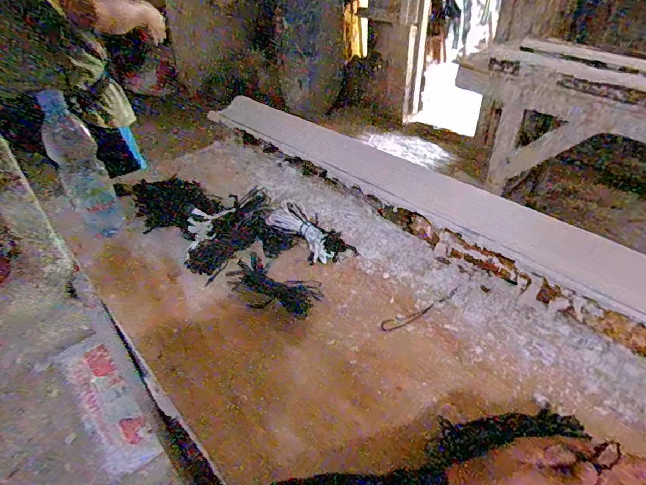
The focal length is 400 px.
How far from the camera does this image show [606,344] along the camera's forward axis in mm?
506

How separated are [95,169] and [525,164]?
4.342 ft

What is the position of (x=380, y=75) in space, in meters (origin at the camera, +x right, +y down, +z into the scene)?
(0.384, -1.120, 2.711)

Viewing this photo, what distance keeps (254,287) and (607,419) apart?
1.469 feet

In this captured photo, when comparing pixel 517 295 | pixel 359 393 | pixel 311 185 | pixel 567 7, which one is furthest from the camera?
pixel 567 7

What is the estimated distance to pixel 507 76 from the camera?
4.318 ft

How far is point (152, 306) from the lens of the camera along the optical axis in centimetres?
61.1

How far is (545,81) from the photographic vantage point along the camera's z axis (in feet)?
4.105

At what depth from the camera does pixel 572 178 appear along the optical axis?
4.479 feet

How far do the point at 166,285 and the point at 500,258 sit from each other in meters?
0.497

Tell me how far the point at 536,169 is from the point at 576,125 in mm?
186

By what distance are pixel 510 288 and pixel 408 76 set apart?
7.561 ft

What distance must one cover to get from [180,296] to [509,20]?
218.4cm

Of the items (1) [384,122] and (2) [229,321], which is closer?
(2) [229,321]

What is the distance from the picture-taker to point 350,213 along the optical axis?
0.740m

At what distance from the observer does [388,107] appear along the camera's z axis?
2.721 meters

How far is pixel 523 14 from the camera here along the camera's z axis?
1946mm

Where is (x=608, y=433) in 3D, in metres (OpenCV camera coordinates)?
(0.302, 0.202, 0.428)

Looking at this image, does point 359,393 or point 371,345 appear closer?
point 359,393

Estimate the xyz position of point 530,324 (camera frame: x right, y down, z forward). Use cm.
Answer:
(27.8, 11.0, 54.2)

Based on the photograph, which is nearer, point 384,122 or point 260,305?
point 260,305

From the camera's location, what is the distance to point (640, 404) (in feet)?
1.473

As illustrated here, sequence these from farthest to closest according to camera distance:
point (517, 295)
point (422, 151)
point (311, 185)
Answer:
point (422, 151) > point (311, 185) > point (517, 295)
